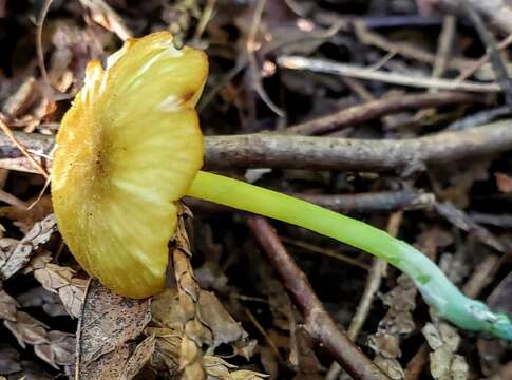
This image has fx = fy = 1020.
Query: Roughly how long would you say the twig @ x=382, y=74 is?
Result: roughly 0.034 meters
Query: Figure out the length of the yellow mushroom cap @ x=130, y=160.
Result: roughly 0.027 meters
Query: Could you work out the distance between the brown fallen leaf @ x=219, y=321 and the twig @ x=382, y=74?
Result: roughly 0.053 meters
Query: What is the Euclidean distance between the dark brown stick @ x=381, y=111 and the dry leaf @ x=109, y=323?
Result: roughly 0.055 meters
